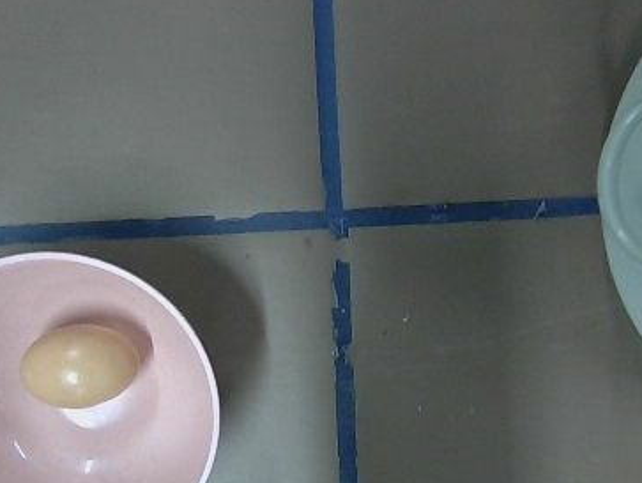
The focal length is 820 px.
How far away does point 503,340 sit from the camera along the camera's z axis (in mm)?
420

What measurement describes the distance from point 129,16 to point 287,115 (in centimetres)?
9.0

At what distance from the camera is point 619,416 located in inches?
16.70

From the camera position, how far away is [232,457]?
0.423 meters

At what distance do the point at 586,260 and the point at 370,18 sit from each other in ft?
0.528

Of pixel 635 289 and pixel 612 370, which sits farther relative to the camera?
pixel 612 370

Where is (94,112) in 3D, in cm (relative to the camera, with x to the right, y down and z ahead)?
(-11.3, -6.4, 40.8)

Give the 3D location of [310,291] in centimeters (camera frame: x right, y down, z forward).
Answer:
(-0.5, 2.5, 41.7)

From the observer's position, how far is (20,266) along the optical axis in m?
0.365

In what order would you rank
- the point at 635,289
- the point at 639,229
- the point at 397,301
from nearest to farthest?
the point at 639,229, the point at 635,289, the point at 397,301

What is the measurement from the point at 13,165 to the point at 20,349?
9.3 centimetres

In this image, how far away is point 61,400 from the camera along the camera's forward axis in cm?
38.4

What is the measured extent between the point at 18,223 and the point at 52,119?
0.182ft

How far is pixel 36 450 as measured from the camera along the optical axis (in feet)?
1.334

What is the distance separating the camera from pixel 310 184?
41.2cm

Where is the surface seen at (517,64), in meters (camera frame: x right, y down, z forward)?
(0.095, -0.085, 0.410)

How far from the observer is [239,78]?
0.408m

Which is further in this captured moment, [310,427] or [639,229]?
[310,427]

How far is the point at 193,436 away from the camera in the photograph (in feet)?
1.242

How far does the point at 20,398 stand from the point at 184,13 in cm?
21.0

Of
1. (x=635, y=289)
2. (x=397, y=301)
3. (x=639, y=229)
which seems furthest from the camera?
(x=397, y=301)

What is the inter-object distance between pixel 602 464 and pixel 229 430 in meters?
0.195
